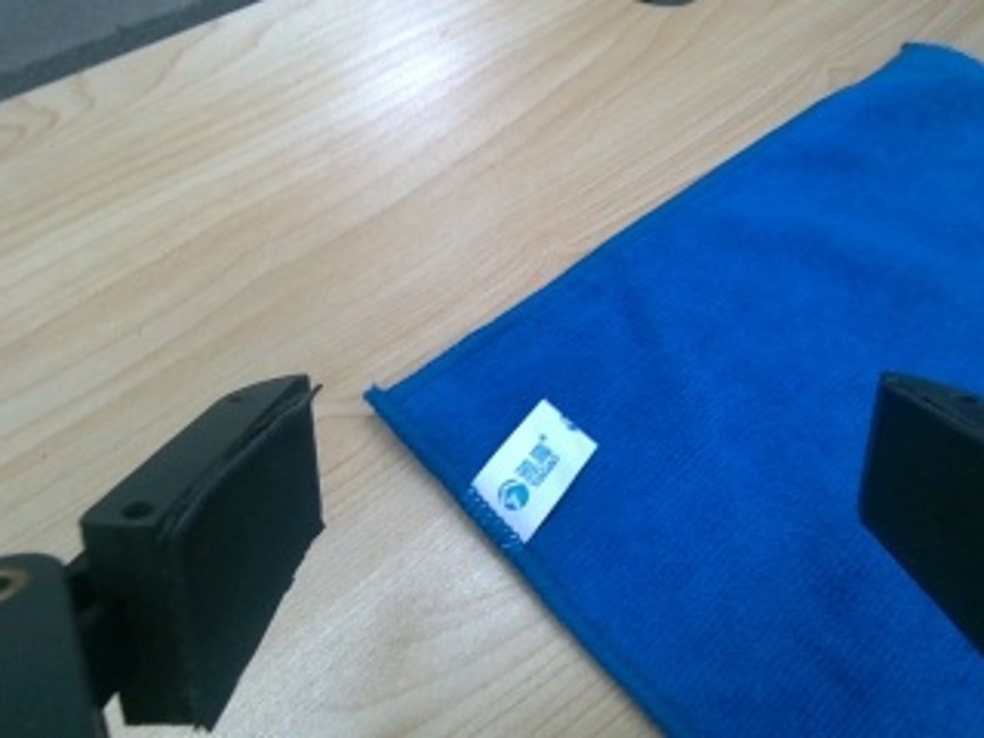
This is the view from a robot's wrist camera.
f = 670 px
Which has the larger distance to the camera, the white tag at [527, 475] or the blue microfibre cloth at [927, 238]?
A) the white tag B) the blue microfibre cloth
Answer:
B)
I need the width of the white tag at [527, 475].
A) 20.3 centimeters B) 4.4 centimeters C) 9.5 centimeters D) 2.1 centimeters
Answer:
D)
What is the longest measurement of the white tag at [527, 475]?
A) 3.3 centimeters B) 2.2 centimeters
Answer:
A)
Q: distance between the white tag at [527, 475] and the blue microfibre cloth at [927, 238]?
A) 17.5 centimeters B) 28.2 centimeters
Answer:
A)
